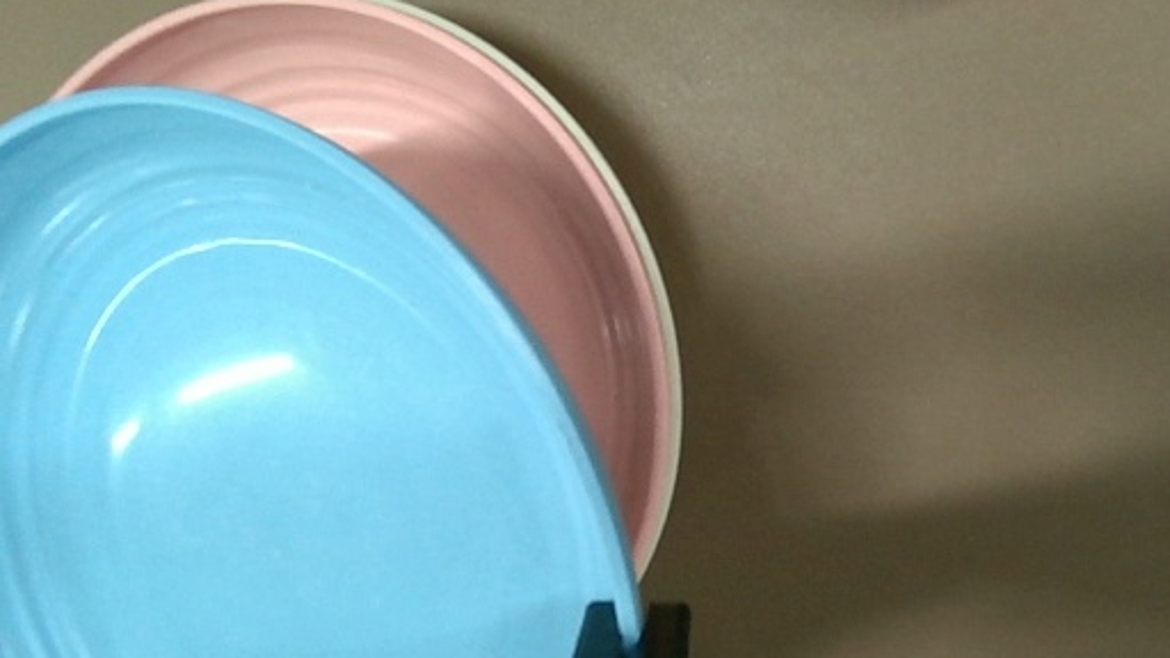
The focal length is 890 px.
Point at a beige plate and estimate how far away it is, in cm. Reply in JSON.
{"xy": [650, 277], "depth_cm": 20.6}
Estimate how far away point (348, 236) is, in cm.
15.9
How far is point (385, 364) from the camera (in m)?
0.165
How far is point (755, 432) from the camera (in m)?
0.235
